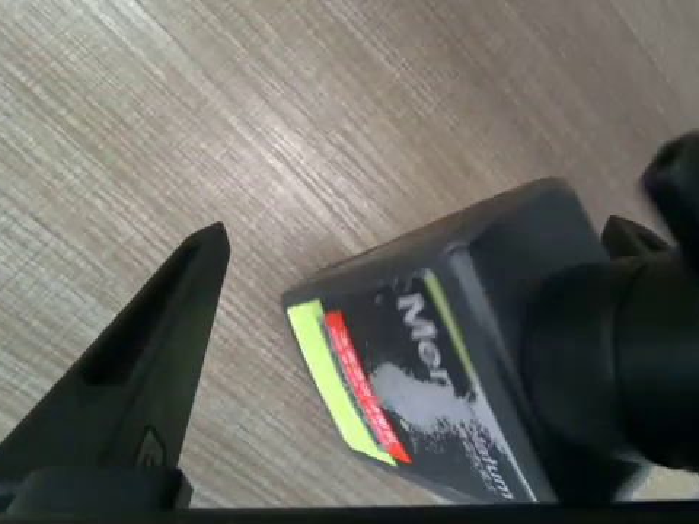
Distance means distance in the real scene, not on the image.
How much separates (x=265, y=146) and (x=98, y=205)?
57mm

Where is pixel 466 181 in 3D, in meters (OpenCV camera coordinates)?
(0.049, -0.034, 0.196)

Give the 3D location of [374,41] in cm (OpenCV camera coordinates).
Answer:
(1.0, -8.5, 18.1)

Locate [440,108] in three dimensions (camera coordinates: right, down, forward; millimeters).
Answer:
(37, -63, 191)

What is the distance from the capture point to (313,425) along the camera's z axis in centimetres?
17.8

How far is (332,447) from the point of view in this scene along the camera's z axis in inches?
7.12

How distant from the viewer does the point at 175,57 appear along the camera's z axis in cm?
15.8

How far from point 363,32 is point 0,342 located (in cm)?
15.9

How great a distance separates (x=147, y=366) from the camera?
81 millimetres

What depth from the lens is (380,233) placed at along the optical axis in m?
0.18

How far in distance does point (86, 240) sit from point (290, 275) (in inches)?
2.57

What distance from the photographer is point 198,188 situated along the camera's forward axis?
16.2cm

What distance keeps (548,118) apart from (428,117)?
0.201ft

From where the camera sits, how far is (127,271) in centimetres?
15.6

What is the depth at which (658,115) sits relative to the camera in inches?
9.09

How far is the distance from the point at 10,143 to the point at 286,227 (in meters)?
0.09

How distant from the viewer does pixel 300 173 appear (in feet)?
0.57

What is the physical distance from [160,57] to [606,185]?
198 mm
